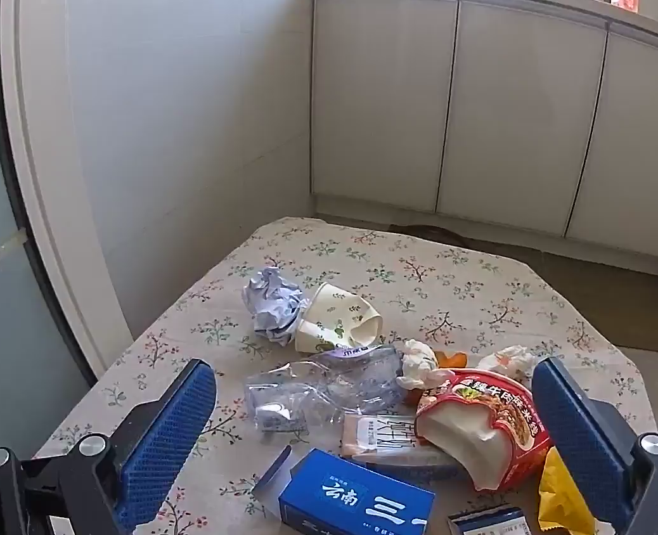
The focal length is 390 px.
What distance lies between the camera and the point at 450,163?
102.4cm

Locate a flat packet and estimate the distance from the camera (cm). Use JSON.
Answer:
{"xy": [376, 431], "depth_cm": 30.4}

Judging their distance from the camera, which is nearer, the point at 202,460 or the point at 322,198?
the point at 202,460

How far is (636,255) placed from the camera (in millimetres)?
937

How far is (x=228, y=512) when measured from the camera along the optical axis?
10.56 inches

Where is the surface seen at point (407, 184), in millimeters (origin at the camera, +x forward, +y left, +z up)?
(1109, -228, 244)

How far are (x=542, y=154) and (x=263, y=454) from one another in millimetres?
983

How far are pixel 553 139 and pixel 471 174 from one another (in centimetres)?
25.6

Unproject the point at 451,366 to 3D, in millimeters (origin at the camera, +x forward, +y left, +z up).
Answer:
(379, -123, -102)

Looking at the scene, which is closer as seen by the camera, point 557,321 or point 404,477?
point 404,477

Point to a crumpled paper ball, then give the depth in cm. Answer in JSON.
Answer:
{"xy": [275, 308], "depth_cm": 41.3}

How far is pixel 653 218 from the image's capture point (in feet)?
2.785

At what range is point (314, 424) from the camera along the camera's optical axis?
346 mm

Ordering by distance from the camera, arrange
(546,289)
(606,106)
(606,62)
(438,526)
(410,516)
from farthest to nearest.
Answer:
1. (606,106)
2. (606,62)
3. (546,289)
4. (438,526)
5. (410,516)

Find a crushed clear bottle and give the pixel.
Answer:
(322,390)

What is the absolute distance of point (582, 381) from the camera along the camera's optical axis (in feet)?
1.193

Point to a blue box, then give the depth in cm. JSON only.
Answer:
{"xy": [357, 511], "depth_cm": 23.8}

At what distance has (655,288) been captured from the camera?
89.2 centimetres

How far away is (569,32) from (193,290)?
1.014 m

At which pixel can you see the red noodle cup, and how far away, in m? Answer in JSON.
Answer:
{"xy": [481, 431], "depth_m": 0.254}

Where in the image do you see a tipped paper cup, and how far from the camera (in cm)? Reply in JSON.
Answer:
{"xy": [338, 327], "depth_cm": 42.5}

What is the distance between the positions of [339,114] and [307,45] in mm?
225

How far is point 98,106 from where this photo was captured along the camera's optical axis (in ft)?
1.465
